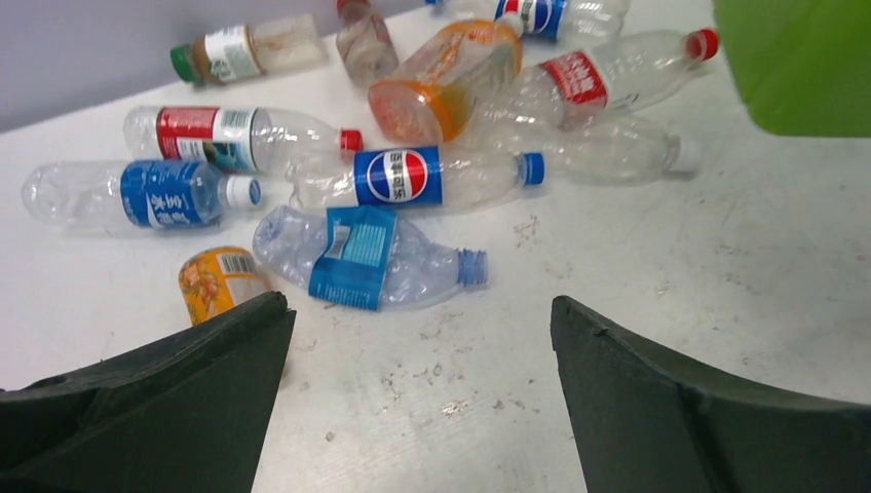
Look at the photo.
1. Counting everything to the gripper's left as seen by the camera, is the white cap at [243, 187] one of the things counted?
Yes.
2. If the photo were flipped horizontally, which side would the white cap at [243, 187] be on, right or left?
Right.
